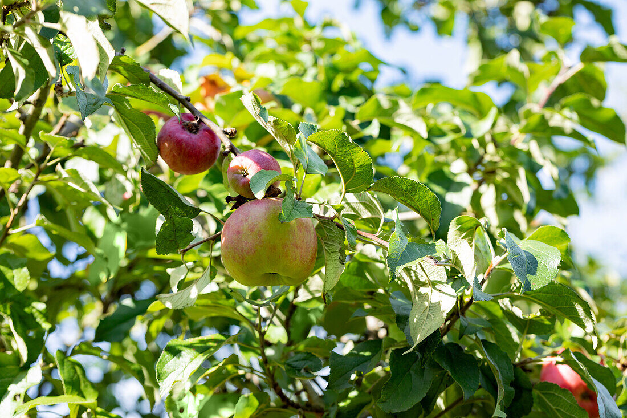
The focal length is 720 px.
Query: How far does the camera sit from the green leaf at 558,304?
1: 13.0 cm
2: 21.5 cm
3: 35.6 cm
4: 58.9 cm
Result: 4
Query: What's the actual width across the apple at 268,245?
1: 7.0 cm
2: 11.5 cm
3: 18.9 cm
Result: 1
